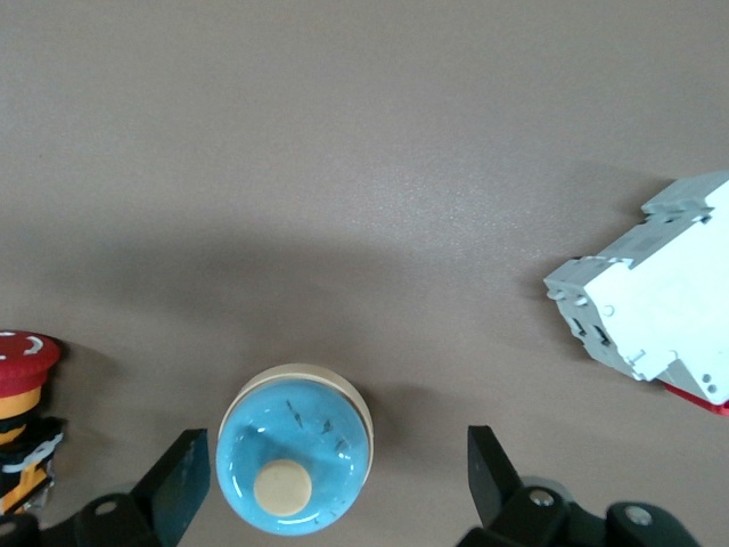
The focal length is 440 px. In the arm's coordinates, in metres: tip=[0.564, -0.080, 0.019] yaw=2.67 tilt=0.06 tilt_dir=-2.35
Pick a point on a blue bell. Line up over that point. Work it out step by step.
Blue bell: at (294, 450)
Spot straight below the gripper: (337, 435)
Error right in the image ≈ -0.016 m
Error up in the image ≈ -0.002 m
Image right, in the arm's axes = (cos(yaw), sin(yaw)) = (cos(2.67), sin(2.67)) = (-0.891, 0.454)
Image up, in the arm's axes = (-sin(yaw), cos(yaw)) = (-0.454, -0.891)
Move = error right × image right + error up × image up = -0.016 × (-0.891, 0.454) + (-0.002) × (-0.454, -0.891) = (0.015, -0.005) m
Goal = tip + move = (0.564, -0.080) + (0.015, -0.005) = (0.579, -0.085) m
Length of the move = √(0.015² + (-0.005)²) = 0.016 m
Lined up before moving (within 0.02 m)? 0.016 < 0.02, so yes
